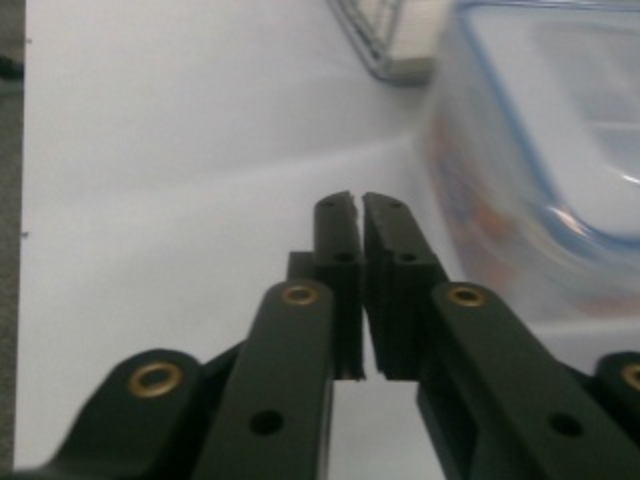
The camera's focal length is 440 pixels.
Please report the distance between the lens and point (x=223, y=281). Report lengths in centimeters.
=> Maybe 15.5 centimeters.
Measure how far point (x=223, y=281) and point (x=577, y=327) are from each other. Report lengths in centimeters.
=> About 13.4 centimeters apart.
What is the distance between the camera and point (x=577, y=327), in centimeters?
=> Roughly 16.3 centimeters from the viewpoint.
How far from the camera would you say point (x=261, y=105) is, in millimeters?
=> I'd say 204 millimeters.
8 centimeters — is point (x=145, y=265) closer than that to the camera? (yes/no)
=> No.
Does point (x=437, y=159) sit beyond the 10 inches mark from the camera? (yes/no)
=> No.
